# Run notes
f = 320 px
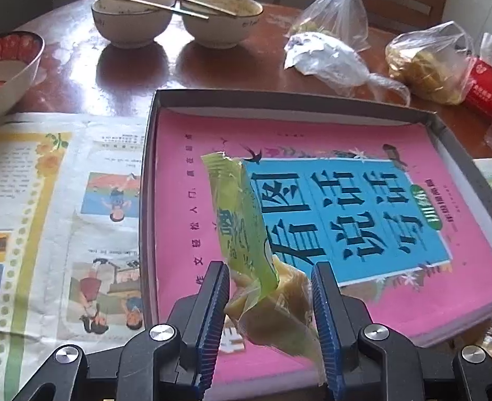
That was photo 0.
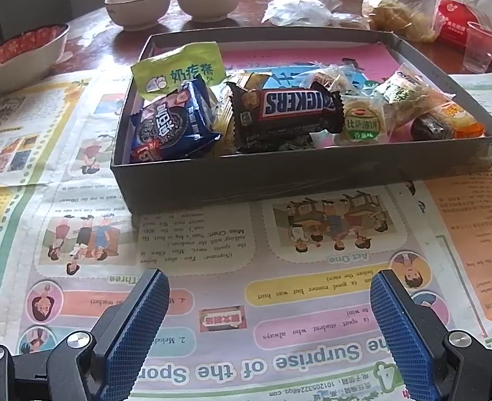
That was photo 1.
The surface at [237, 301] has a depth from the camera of 16.0 cm.
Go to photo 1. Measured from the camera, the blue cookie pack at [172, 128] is 18.5 cm away.
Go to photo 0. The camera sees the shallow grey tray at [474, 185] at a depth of 26.9 cm.
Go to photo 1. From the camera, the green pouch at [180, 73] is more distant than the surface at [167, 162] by 7.4 cm.
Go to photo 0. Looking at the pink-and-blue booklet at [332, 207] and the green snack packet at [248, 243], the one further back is the pink-and-blue booklet.
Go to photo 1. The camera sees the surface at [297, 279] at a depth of 16.9 cm.
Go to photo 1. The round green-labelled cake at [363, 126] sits 20.3 cm from the camera.
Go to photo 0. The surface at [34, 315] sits 15.7 cm from the camera.
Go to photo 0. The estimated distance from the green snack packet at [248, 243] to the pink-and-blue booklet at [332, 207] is 14.1 cm.
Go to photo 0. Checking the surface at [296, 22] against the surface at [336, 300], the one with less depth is the surface at [336, 300].
